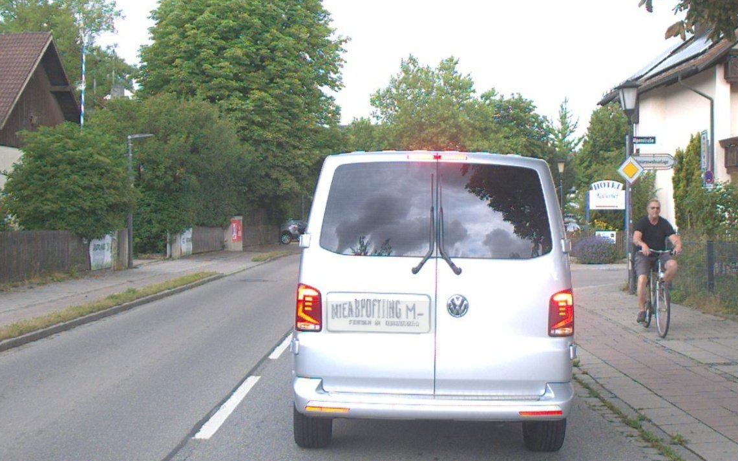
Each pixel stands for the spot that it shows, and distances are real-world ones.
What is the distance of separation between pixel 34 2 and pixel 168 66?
22.3ft

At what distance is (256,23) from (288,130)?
202 inches

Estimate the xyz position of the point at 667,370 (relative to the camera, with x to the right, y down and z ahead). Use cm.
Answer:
(307, 138, 1063)

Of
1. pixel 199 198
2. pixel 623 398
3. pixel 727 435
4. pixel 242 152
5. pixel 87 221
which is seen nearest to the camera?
pixel 727 435

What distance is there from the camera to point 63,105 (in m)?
48.7

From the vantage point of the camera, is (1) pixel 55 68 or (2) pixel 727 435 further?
(1) pixel 55 68

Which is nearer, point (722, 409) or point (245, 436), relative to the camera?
point (245, 436)

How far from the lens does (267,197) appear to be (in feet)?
169

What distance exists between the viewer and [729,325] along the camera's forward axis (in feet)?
47.4

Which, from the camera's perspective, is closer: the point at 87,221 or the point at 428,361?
the point at 428,361

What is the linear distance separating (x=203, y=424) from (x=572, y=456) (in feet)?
9.83

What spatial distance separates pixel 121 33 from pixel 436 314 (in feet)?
151

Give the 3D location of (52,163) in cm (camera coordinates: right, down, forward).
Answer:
(-772, -157, 2567)

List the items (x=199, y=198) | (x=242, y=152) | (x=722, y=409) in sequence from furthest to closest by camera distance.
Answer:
(x=242, y=152) > (x=199, y=198) > (x=722, y=409)

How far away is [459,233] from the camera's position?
6.40 metres

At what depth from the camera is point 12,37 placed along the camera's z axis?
45.2 m

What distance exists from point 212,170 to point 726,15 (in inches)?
1257

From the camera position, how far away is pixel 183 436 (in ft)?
24.5

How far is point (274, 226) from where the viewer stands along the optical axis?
59178 millimetres

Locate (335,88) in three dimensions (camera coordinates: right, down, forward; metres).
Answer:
(-1.79, -7.29, 56.06)

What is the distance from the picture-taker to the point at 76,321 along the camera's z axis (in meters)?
15.2

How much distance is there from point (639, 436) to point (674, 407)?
1142 mm

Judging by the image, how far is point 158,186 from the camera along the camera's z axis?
3767cm
